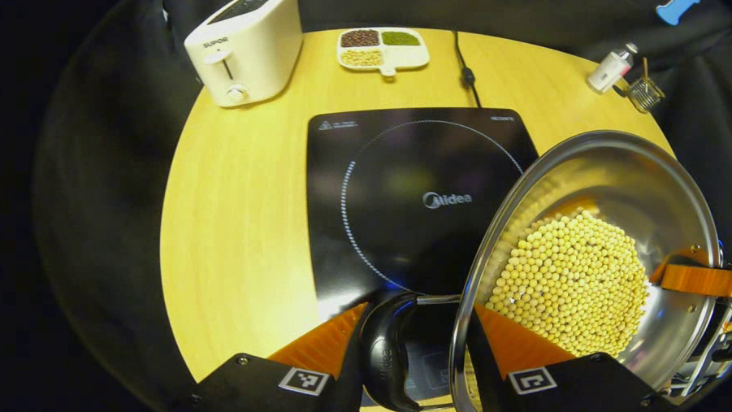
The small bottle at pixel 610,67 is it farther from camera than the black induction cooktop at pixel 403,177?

Yes.

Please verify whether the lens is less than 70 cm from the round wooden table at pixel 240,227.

Yes.

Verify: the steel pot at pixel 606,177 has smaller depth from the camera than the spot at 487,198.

Yes.

